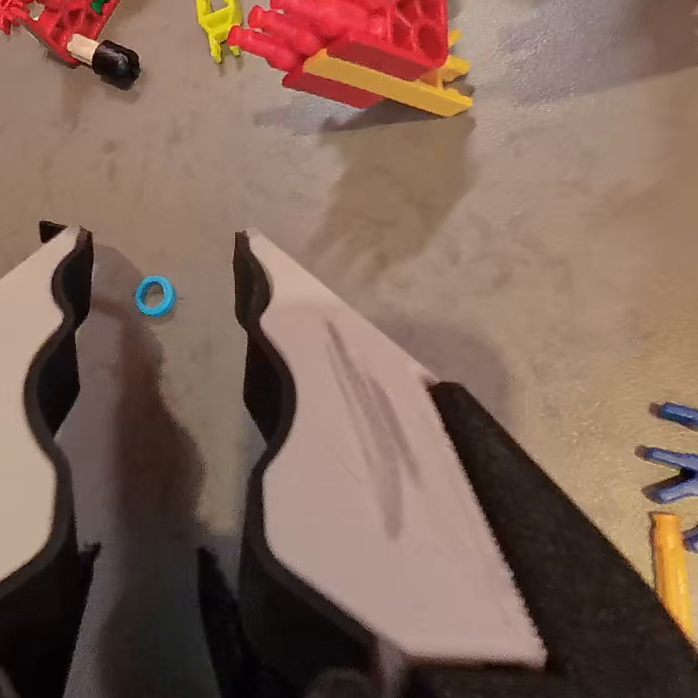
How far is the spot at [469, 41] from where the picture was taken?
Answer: 15.3 cm.
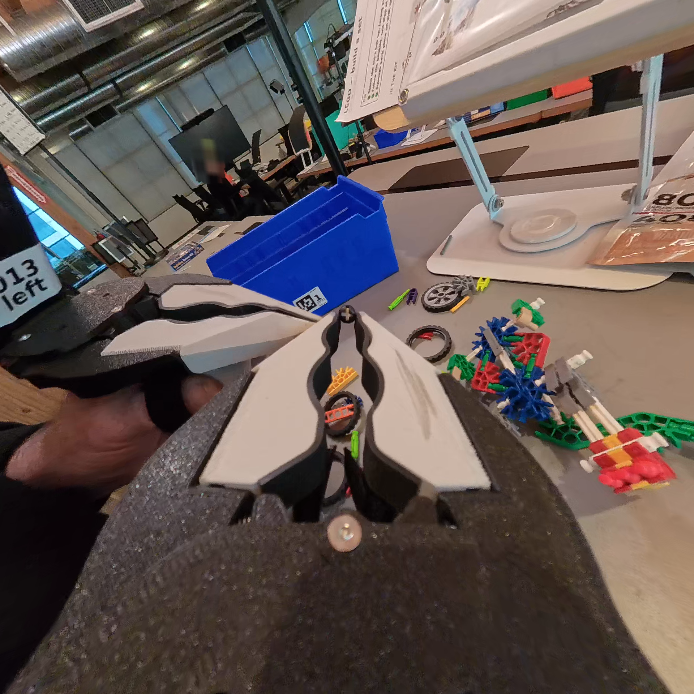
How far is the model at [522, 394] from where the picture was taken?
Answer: 18.4 cm.
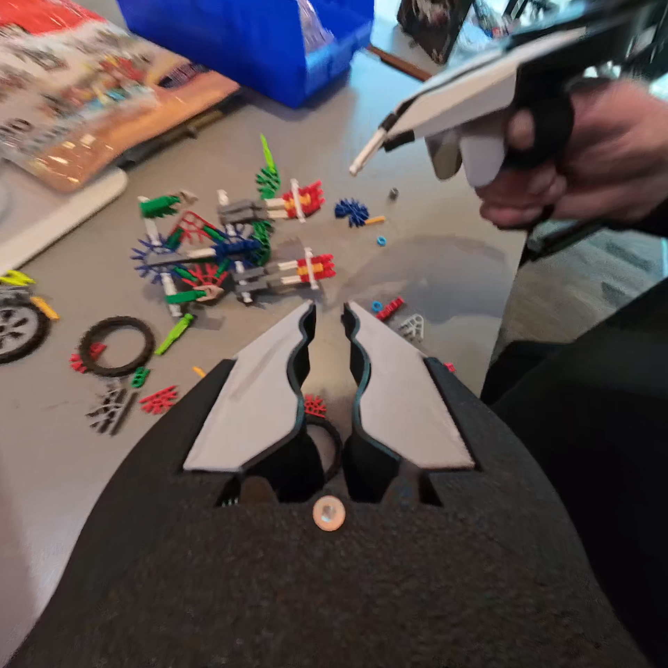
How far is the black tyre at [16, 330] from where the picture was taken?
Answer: 19.3 cm.
